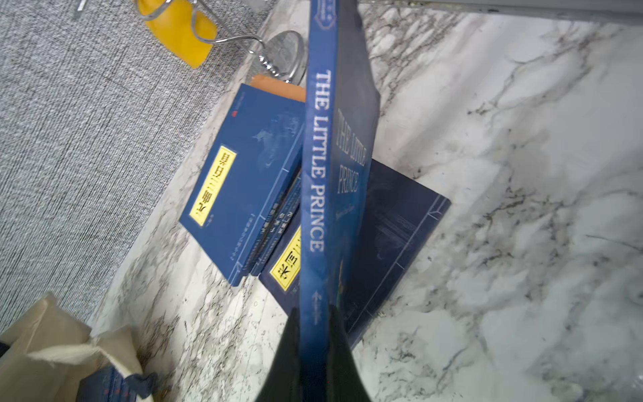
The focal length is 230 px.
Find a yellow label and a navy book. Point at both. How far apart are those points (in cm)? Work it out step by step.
Yellow label: at (224, 159), depth: about 28.3 cm
Navy book: at (253, 161), depth: about 25.8 cm
Offset across the image: about 4.3 cm
Depth offset = 28.3 - 25.8 = 2.5 cm
Distance = sqrt(offset across the image^2 + depth offset^2) = sqrt(4.3^2 + 2.5^2) = 5.0 cm
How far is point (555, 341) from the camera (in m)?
0.143
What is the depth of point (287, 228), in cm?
27.4
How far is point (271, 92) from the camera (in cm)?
27.6
